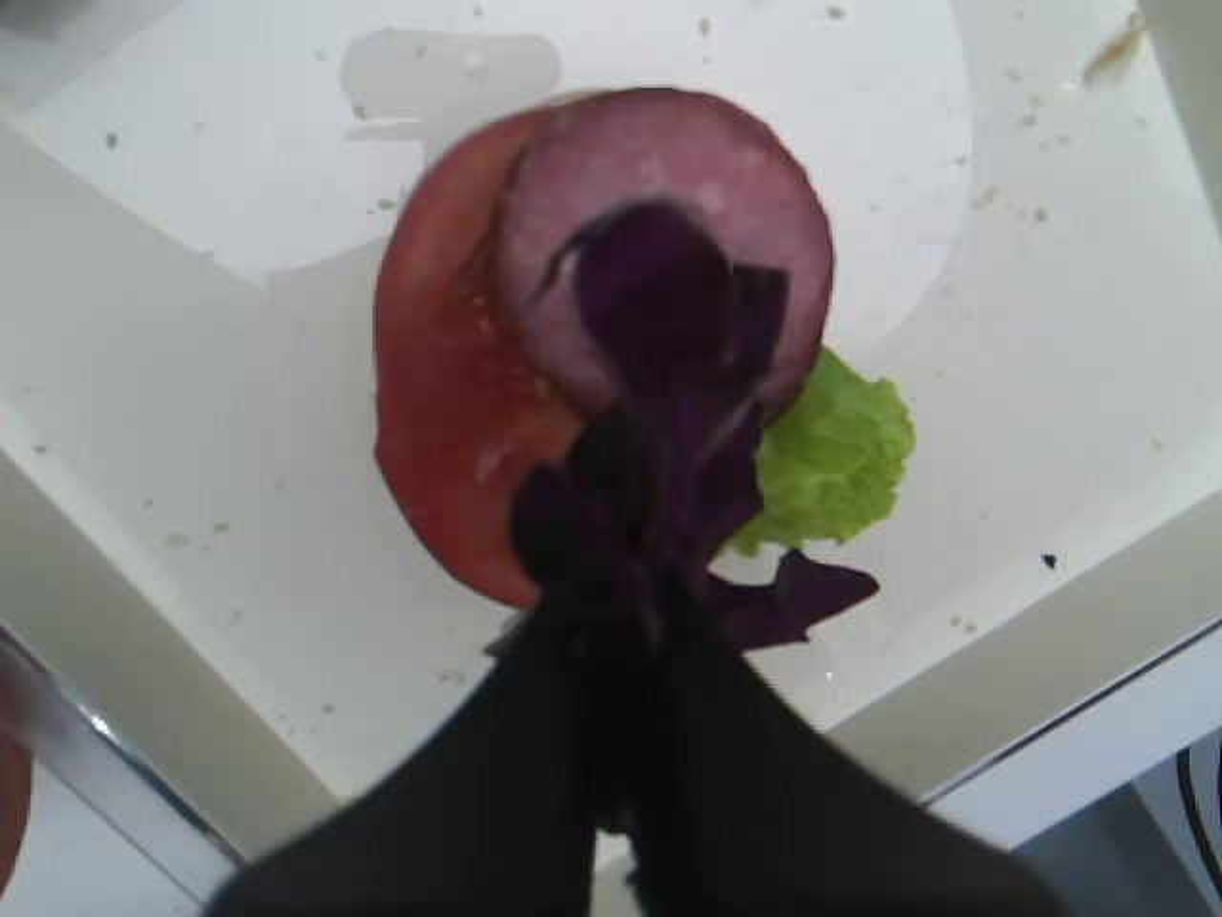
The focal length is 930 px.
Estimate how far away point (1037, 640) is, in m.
0.22
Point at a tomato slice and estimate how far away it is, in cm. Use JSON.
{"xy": [468, 411], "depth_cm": 16.3}
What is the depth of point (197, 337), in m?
0.18
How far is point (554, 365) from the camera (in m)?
0.15
